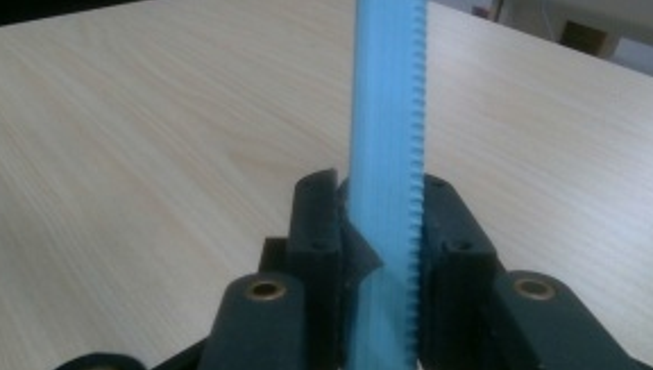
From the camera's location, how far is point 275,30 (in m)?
0.453

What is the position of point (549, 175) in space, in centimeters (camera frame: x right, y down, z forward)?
(13.4, -0.6, 29.6)

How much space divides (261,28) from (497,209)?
0.291 m

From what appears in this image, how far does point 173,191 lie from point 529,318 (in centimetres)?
22.9

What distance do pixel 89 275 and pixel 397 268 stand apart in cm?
18.0

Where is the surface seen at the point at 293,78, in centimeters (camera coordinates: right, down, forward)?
(-2.5, -8.2, 37.9)

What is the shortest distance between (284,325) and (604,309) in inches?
8.09

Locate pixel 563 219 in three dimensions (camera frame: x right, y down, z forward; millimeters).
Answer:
(127, 18, 265)

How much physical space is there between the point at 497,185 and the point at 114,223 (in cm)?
20.9

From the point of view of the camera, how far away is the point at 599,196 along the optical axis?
0.283m

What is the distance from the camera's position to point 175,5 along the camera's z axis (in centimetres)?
49.0

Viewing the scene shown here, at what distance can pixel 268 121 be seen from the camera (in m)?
0.326

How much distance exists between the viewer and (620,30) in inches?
57.85

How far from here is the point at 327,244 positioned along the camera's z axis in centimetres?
7.4

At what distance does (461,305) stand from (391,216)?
18 mm

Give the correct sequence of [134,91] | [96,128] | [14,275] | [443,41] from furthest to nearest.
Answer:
[443,41], [134,91], [96,128], [14,275]

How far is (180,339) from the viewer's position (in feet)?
0.634

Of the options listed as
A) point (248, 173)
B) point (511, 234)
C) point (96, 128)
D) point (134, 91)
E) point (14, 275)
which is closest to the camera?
point (14, 275)

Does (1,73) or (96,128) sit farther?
(1,73)

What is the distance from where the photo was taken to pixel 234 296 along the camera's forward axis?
6.6cm

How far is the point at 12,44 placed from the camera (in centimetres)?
39.5

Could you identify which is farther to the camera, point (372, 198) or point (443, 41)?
point (443, 41)

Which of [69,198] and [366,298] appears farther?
[69,198]
